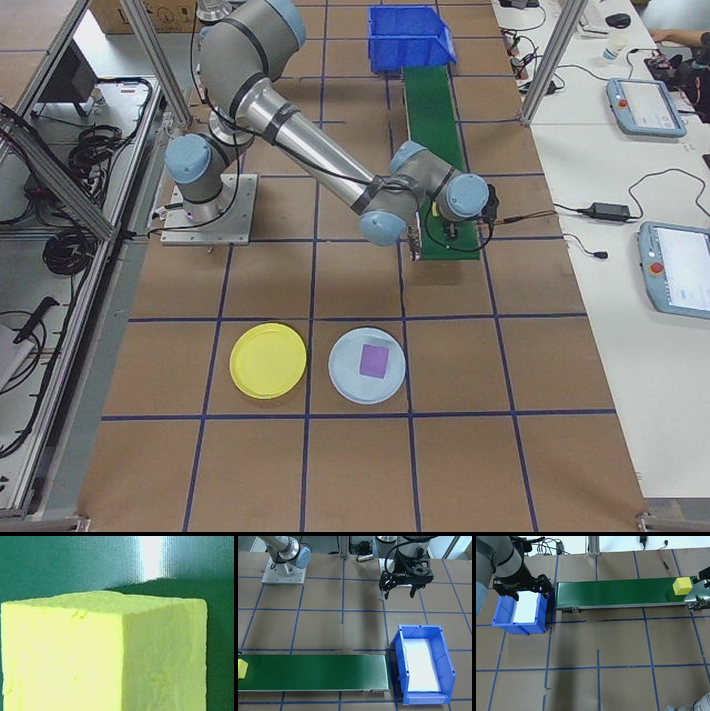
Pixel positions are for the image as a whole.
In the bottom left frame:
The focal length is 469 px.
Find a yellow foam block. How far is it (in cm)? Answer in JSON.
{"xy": [104, 689], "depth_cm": 15.8}
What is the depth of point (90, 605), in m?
0.17
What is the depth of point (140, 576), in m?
0.22
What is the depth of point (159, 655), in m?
0.17
